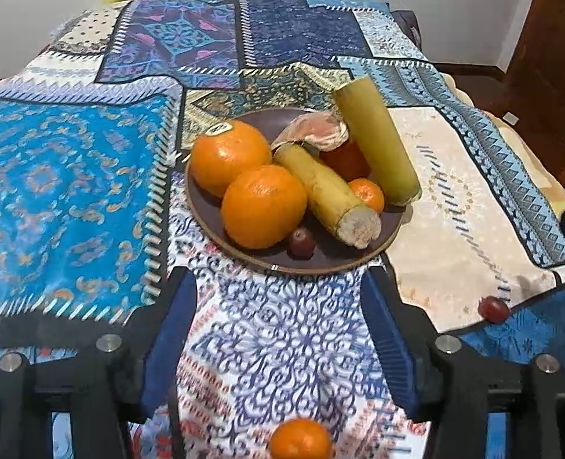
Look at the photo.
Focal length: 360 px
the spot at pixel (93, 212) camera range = 27.1 cm
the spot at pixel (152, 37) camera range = 43.8 cm
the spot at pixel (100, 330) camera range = 21.5 cm
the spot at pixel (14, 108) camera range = 31.2 cm
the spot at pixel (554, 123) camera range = 154.1 cm
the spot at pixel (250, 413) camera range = 19.7 cm
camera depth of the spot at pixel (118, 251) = 25.7 cm
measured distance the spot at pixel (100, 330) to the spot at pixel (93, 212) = 10.6 cm
